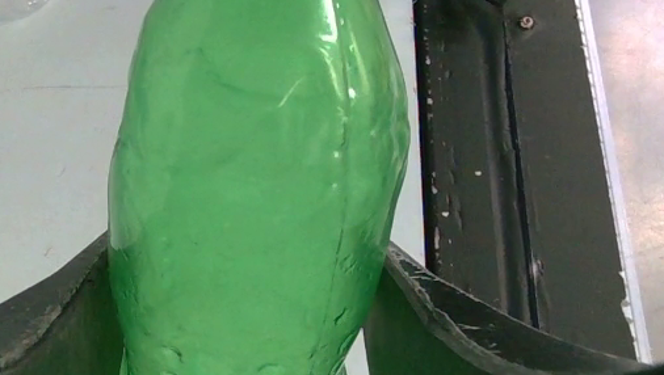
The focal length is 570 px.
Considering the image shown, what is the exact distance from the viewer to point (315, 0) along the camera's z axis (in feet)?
0.279

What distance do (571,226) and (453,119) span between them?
103 millimetres

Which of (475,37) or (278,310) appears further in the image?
(475,37)

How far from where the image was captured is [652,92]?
0.440 meters

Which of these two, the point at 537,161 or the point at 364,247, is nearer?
the point at 364,247

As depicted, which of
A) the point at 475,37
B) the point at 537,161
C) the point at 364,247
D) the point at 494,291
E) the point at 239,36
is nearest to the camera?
the point at 239,36

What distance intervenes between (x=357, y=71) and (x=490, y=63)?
0.363 meters

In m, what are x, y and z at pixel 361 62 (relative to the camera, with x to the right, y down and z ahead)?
(0.004, -0.020, 0.090)

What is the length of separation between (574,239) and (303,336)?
32.8cm

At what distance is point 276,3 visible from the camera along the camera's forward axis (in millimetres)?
83

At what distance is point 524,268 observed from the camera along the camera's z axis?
1.247 feet

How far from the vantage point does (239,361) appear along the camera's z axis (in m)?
0.101

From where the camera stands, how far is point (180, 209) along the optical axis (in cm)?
8.8

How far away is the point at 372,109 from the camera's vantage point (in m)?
0.092

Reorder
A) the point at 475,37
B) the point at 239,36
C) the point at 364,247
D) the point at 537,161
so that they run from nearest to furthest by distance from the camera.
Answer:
the point at 239,36, the point at 364,247, the point at 537,161, the point at 475,37

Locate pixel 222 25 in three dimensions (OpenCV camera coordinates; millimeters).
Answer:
(-16, -24, 82)

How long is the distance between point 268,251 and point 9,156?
339 millimetres

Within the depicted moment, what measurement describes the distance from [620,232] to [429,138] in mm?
137

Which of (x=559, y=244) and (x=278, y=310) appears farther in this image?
(x=559, y=244)

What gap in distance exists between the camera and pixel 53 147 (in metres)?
0.363

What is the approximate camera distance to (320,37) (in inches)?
3.34

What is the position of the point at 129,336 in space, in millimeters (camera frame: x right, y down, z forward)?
(-40, 29, 107)

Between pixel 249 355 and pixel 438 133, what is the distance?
0.323m
